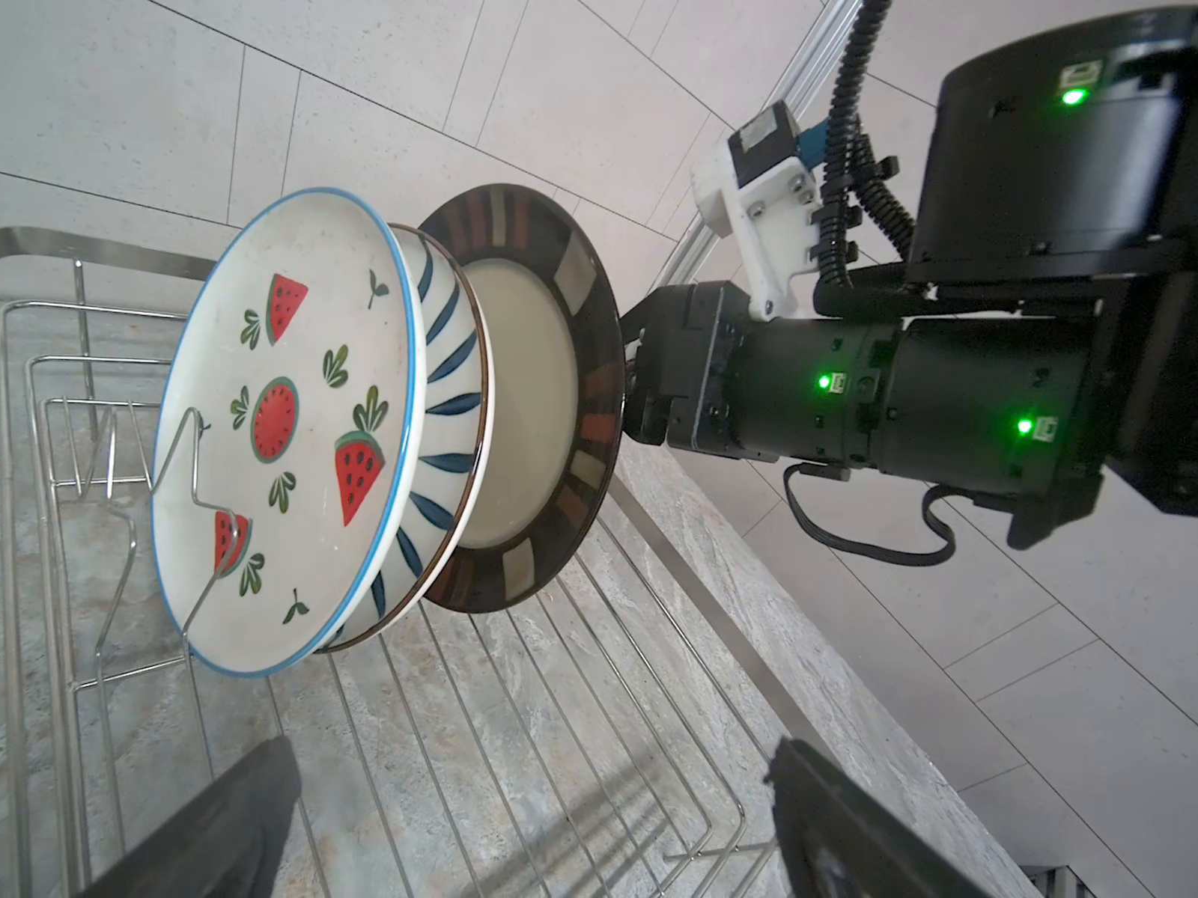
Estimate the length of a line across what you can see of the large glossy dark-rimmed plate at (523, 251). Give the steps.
True size ≈ 19.8 cm
Edges: (521, 187), (527, 597)
Size in the image = sqrt((527 - 521)^2 + (597 - 187)^2) = 410 px
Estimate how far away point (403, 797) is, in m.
0.26
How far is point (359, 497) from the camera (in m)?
0.20
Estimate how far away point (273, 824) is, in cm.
8.2
